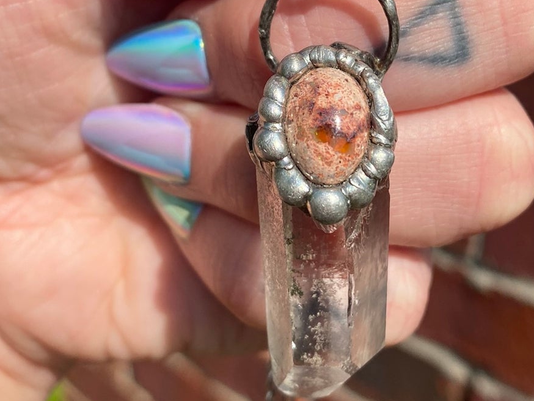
Taking 8 cm as the threshold, is the pendant beyond it from the camera? Return a boolean.
True
Find the depth of point (201, 40). Report lengths in centimetres. Roughly is fine. Reply in plain English.
It's roughly 15 cm from the lens.
how far is it the silver bezel setting located at (276, 138) to the pendant located at (324, 200)
Report lengths in centimetres. Roughly is fine. Reply in plain English.
1 cm or so.
need distance point (201, 40) to point (341, 158)
Report lengths in centimetres. Roughly is fine. Reply in plain English.
I'd say 3 cm.
If I'm looking through this camera, how far away is the silver bezel setting? Report lengths in centimetres. Roughly is fine. Reply in plain English.
13 cm.
What's the spatial distance between point (306, 319) and point (444, 15)? Report lengths in centimetres. Roughly is fine. Reply in plain English.
I get 4 cm.
Let me know whether point (444, 15) is farther from the camera than 20 cm. Return a boolean.
False
